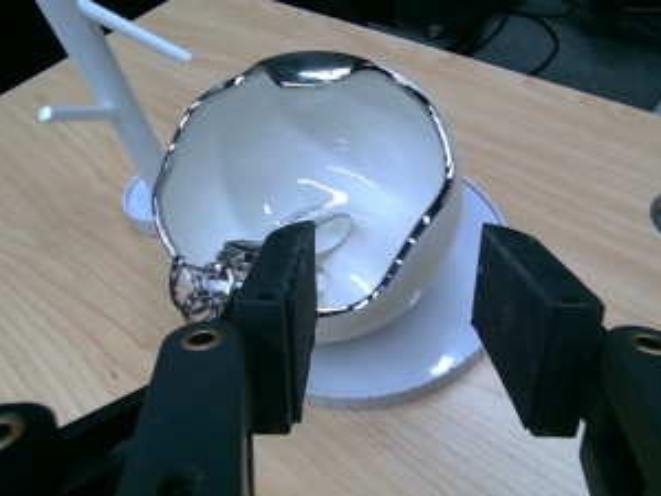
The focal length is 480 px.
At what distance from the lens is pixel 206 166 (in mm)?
238

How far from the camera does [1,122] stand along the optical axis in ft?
1.437

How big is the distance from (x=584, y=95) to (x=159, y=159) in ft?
1.000

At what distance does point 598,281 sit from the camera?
0.250 metres

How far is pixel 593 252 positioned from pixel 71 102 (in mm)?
443

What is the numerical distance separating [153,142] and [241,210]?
0.086 m

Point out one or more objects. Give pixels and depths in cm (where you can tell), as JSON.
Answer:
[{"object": "silver chain", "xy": [206, 281]}, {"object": "white stand", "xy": [410, 349], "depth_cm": 22.8}, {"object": "white bowl", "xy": [318, 181], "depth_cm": 26.4}]

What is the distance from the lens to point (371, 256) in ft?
0.801

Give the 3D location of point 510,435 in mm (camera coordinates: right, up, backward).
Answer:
(81, -84, -211)

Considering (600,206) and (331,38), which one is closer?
(600,206)

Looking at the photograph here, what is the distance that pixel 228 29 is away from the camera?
0.484 meters

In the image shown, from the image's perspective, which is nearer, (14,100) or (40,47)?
(14,100)

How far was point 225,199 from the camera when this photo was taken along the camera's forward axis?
0.250m

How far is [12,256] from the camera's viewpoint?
0.332 meters

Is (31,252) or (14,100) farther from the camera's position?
(14,100)

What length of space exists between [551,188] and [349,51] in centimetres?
22.8

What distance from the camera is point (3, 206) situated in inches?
14.45

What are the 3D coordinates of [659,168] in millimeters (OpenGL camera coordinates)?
(210, 51, -291)
